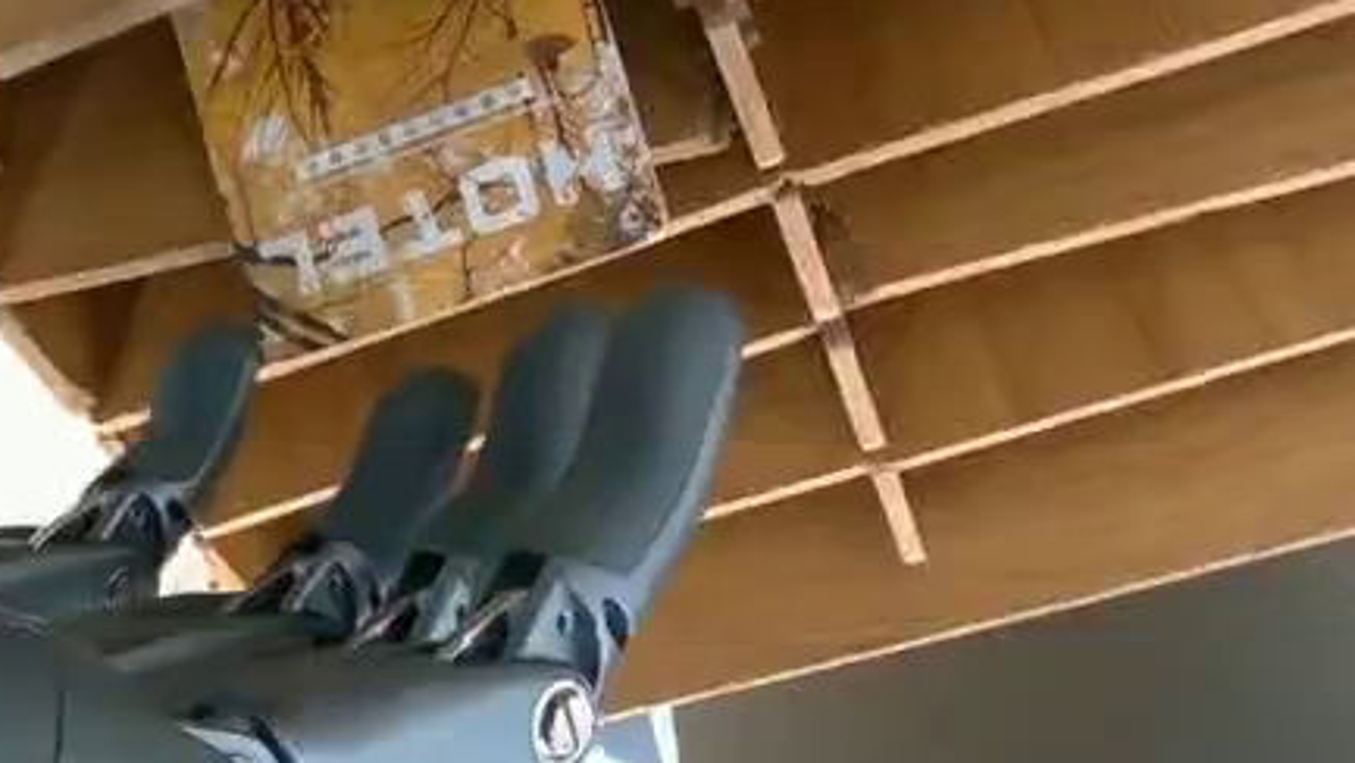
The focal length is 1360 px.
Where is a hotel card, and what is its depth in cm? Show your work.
Pixel: (420, 107)
Opposite edges: (221, 190), (615, 46)
Span in the image = sqrt((615 - 221)**2 + (190 - 46)**2) = 419 px
Physical span ~ 5.1 cm
Distance from the camera = focal length * physical span / span in the image = 1360 * 5.1 / 419 = 16.6 cm
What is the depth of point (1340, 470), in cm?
19.4
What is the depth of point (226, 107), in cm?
16.8
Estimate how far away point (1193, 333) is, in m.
0.184
